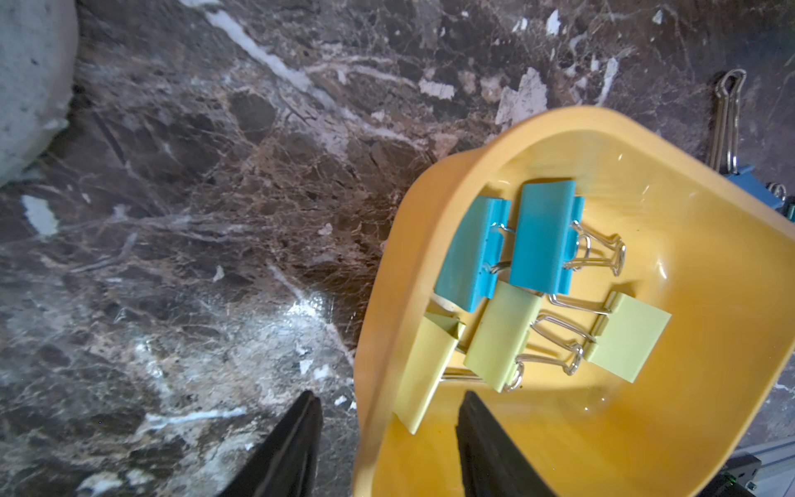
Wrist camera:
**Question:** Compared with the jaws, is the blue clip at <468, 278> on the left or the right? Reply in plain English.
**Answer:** Right, no doubt.

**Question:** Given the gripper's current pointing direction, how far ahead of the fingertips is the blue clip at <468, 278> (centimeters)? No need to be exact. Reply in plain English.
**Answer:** About 5 cm along the axis.

